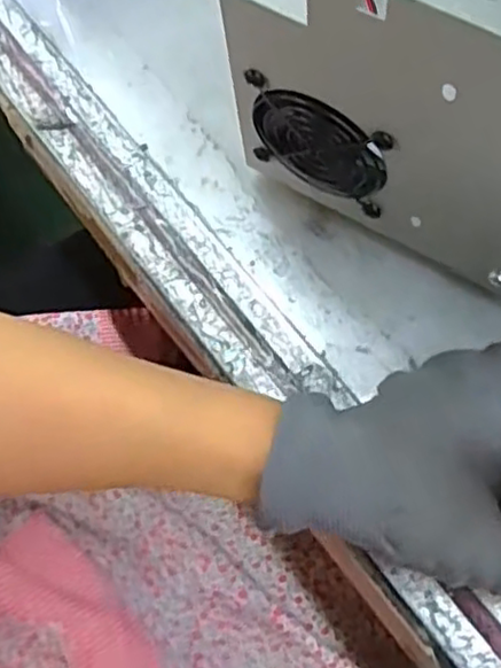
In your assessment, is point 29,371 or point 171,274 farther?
point 171,274

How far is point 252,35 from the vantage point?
282 mm

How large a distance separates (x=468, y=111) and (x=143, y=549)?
12.36 inches

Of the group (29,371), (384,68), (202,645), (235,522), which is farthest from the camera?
(235,522)

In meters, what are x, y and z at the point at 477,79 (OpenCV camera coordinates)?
(0.074, -0.083, 0.232)

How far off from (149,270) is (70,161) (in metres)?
0.080

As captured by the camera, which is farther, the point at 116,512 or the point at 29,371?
the point at 116,512

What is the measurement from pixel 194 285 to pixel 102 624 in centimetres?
18.0

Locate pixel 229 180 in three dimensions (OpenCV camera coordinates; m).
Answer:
(-0.011, -0.084, 0.402)

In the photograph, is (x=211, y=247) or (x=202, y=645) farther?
(x=202, y=645)

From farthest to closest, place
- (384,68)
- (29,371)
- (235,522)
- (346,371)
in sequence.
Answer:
(235,522), (346,371), (29,371), (384,68)

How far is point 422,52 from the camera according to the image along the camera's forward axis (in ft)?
0.768

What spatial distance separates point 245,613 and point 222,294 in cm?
18.6

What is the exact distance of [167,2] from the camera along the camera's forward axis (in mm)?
450

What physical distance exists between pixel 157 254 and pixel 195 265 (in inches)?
0.80

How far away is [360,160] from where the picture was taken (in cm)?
32.6

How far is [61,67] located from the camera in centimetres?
43.4

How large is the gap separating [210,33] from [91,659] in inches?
13.59

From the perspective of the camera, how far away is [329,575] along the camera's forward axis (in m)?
0.479

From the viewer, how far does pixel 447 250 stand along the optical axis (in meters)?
0.343

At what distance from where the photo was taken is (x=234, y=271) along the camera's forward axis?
38.2cm

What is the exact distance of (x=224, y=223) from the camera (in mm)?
393

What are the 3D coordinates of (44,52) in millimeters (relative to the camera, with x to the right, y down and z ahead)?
(-124, -169, 439)
